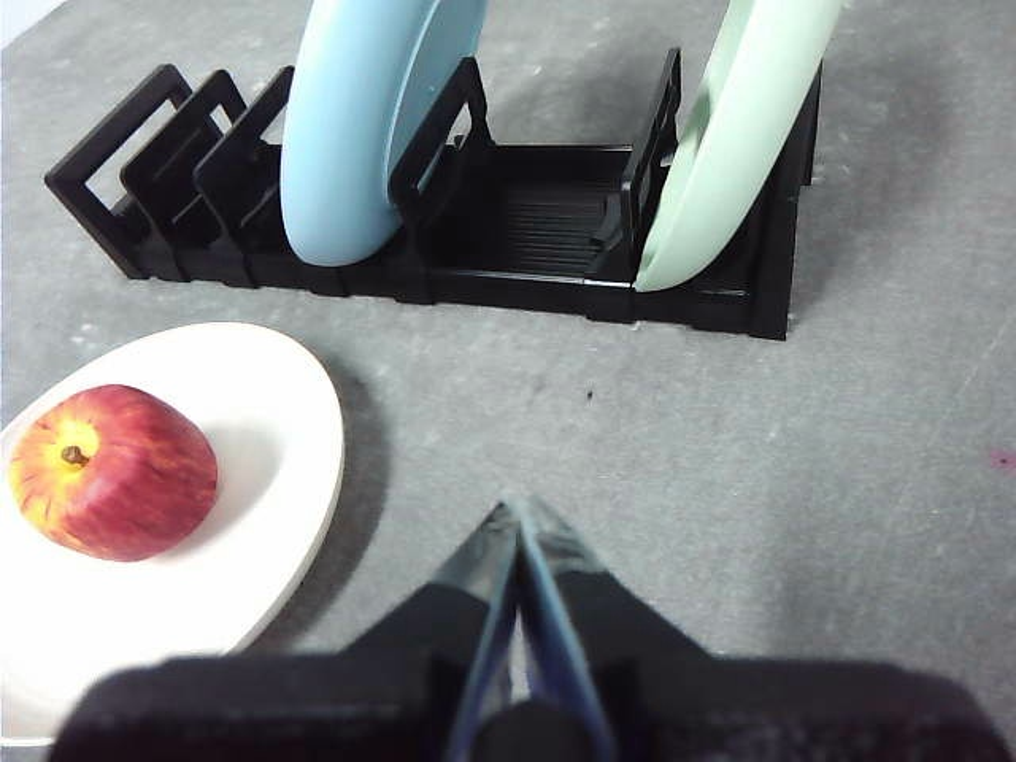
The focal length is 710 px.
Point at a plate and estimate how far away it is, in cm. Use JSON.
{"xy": [272, 478], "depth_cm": 33.2}
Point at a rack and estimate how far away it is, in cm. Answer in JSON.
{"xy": [524, 223], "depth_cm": 40.3}
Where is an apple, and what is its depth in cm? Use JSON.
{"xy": [111, 470], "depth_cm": 27.0}
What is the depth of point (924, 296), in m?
0.315
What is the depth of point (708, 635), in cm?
25.0
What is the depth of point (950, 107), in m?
0.385
